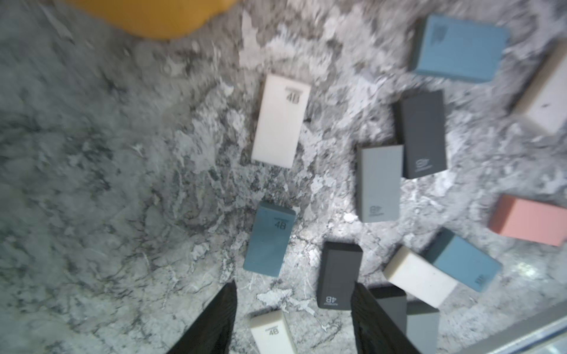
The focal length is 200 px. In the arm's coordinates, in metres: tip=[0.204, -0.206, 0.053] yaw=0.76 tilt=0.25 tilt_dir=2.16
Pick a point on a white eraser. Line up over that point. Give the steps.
White eraser: pixel (271, 334)
Going straight down, the gripper lands at: (287, 251)
Error right in the picture ≈ -0.012 m
Error up in the picture ≈ -0.063 m
Picture right, in the arm's axes = (cos(yaw), sin(yaw)) = (cos(0.76), sin(0.76)) = (0.725, 0.689)
Picture up, in the arm's axes = (-sin(yaw), cos(yaw)) = (-0.689, 0.725)
Move = error right · picture right + error up · picture up = -0.012 · (0.725, 0.689) + (-0.063) · (-0.689, 0.725) = (0.035, -0.054) m
Target = tip + move = (0.204, -0.206) + (0.035, -0.054) = (0.239, -0.260) m
Length of the move = √(0.035² + (-0.054)²) = 0.064 m
Already lined up (within 0.02 m)? 0.064 ≥ 0.02, so no
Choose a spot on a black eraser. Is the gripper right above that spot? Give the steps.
Black eraser: pixel (339, 274)
Going straight down, the gripper lands at: (287, 251)
Error right in the picture ≈ 0.034 m
Error up in the picture ≈ -0.017 m
Picture right, in the arm's axes = (cos(yaw), sin(yaw)) = (cos(0.76), sin(0.76)) = (0.725, 0.689)
Picture up, in the arm's axes = (-sin(yaw), cos(yaw)) = (-0.689, 0.725)
Move = error right · picture right + error up · picture up = 0.034 · (0.725, 0.689) + (-0.017) · (-0.689, 0.725) = (0.036, 0.011) m
Target = tip + move = (0.204, -0.206) + (0.036, 0.011) = (0.240, -0.195) m
Length of the move = √(0.036² + 0.011²) = 0.038 m
Lined up (within 0.02 m)? 0.038 ≥ 0.02, so no
